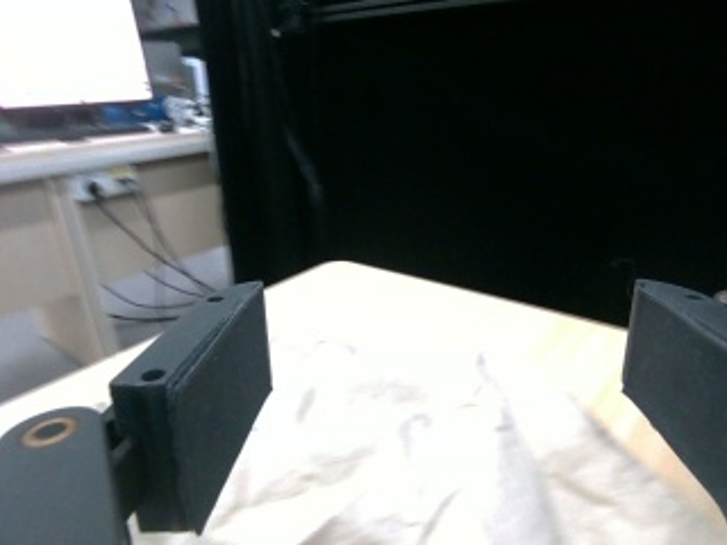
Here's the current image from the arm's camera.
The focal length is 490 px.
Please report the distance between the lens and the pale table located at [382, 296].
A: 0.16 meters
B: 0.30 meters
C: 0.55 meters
C
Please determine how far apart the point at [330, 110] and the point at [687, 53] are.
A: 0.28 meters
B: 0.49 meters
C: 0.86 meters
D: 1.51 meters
C
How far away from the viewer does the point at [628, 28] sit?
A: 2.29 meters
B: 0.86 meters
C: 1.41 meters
B
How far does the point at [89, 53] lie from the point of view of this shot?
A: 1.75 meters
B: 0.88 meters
A
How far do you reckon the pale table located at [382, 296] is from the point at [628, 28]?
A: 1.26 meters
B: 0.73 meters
B
